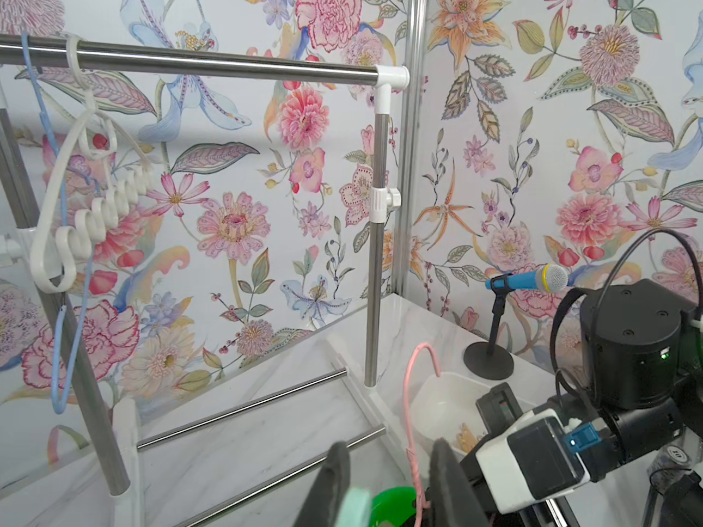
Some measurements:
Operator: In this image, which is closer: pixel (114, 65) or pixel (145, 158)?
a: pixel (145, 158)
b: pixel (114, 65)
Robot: b
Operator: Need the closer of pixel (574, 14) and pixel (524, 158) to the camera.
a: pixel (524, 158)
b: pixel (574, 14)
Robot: b
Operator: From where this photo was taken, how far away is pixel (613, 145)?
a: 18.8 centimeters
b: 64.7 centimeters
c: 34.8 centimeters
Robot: b
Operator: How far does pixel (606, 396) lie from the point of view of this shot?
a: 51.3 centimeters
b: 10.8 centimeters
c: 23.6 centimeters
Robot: c
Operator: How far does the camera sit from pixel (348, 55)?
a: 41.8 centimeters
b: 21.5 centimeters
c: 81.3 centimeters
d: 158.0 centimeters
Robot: c
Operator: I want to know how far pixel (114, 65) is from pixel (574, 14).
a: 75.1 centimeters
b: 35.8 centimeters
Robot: a
